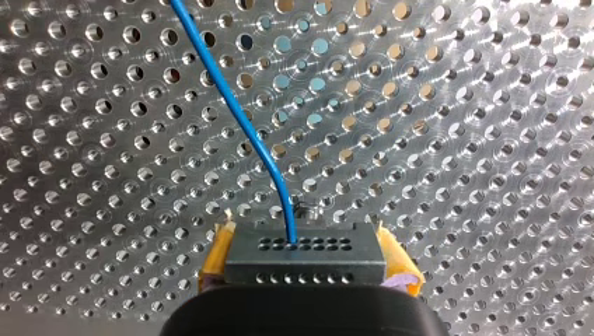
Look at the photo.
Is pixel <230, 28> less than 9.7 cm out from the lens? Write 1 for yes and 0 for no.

0

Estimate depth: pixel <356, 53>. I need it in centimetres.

22.5

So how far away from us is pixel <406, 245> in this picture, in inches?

10.6

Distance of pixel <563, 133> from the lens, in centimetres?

23.8

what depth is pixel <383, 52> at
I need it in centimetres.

22.4

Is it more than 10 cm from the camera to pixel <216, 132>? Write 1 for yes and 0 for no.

1

